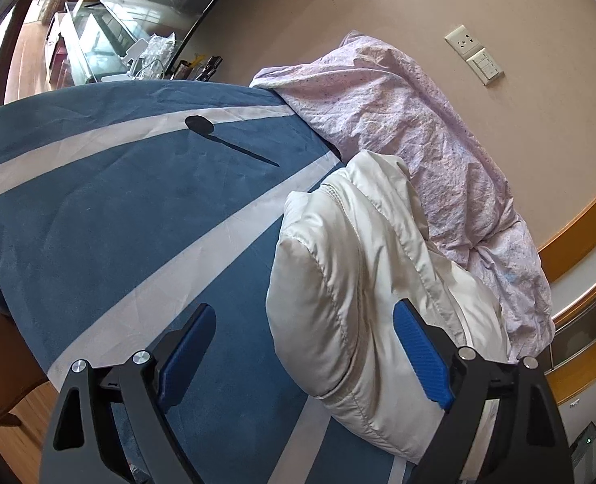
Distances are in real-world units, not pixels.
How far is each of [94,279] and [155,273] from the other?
4.0 centimetres

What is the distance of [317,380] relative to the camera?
4.67 inches

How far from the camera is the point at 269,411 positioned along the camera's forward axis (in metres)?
0.131

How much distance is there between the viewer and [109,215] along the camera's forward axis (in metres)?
0.125

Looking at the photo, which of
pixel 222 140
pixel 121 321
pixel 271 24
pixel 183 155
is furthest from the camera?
pixel 271 24

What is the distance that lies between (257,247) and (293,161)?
0.590 ft

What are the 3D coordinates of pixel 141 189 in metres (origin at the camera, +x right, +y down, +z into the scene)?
(-0.113, -0.036, 0.151)

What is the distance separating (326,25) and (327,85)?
0.325m

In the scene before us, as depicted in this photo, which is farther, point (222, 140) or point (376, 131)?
point (376, 131)

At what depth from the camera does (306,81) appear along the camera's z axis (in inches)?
16.79

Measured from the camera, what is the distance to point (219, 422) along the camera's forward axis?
108mm

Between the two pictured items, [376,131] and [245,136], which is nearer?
[245,136]

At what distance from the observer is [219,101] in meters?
0.287

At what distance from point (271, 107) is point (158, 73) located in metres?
0.523

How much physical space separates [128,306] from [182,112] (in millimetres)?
211

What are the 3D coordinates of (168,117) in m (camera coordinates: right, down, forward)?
(-0.132, -0.124, 0.205)

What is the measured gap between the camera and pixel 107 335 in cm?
9.4

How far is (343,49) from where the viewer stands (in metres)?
0.450

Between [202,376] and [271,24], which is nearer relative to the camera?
[202,376]

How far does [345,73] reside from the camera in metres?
0.420

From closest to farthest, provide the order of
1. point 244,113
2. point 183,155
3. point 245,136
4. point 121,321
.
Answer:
point 121,321 → point 183,155 → point 245,136 → point 244,113

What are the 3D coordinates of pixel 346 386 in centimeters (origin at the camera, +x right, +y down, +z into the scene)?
(2.6, 7.8, 11.6)

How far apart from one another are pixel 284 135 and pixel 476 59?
58.9cm
